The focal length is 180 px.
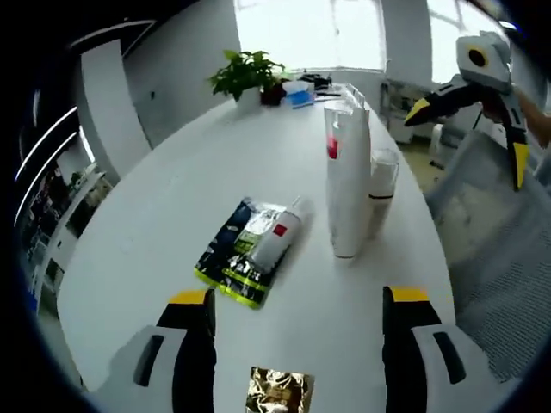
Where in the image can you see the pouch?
[246,251]

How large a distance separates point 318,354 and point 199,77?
2.879 metres

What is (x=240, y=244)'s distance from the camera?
0.808 feet

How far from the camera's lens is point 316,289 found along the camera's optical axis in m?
0.193

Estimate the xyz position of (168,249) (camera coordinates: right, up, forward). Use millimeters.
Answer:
(-220, -67, 260)

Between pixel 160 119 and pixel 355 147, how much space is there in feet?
10.931

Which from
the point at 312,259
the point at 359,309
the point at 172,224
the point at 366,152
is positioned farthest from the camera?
the point at 172,224

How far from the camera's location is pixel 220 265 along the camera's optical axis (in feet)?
0.748

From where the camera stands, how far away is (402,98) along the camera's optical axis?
4.810 feet

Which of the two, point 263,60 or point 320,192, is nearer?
point 320,192

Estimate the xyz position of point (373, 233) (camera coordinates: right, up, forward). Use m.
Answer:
(0.101, -0.028, 0.216)

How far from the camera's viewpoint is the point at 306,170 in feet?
1.169

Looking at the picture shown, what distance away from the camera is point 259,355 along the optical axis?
0.145m

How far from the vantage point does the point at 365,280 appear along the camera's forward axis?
0.625ft

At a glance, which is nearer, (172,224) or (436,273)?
(436,273)

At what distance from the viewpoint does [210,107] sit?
2100 mm

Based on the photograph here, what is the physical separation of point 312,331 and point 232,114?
101.8 centimetres

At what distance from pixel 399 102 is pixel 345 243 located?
2.149 meters
